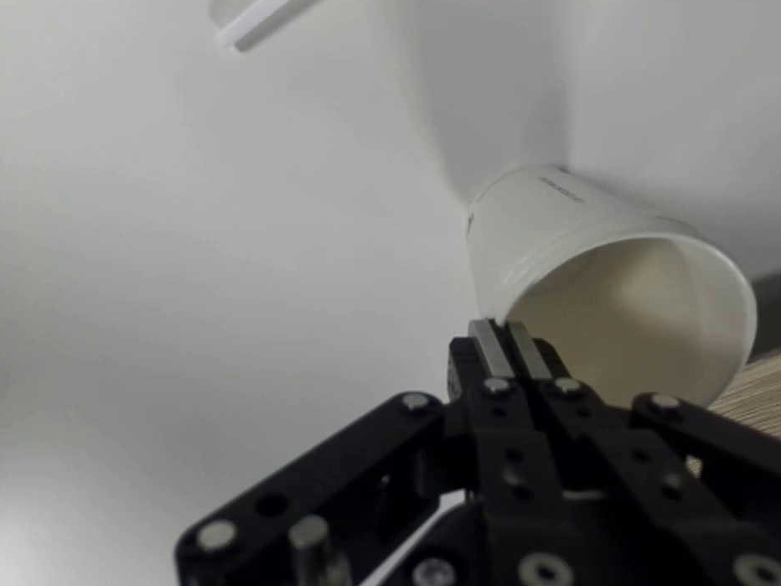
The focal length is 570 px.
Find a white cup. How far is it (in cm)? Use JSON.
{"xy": [603, 299], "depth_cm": 23.7}
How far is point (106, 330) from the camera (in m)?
0.30
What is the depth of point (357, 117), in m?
0.25
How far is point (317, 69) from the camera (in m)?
0.24
